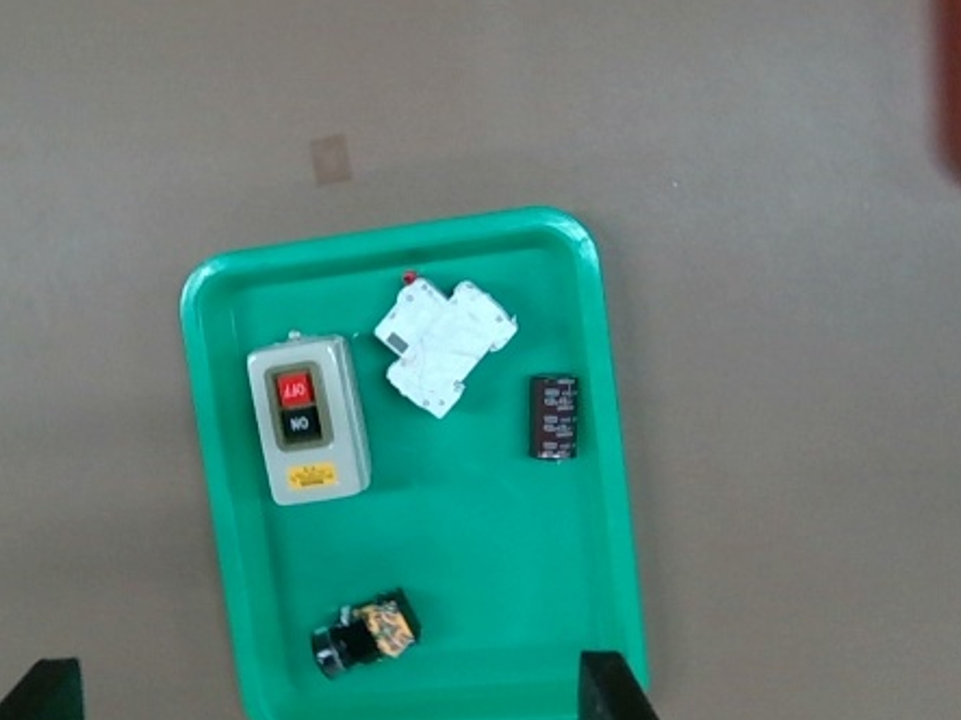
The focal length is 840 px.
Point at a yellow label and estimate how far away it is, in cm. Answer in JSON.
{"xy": [306, 476], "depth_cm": 51.2}
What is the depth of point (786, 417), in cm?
52.1
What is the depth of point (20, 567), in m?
0.608
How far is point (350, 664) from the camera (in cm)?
54.3
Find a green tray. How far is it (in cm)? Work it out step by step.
Position in the image: (504, 545)
Endpoints: (214, 515), (620, 461)
Apparent size = √((620 - 214)² + (515 - 461)²) = 410 px
Physical size ≈ 26.0 cm
Depth = focal length × physical size / apparent size = 840 × 26.0 / 410 = 53.3 cm
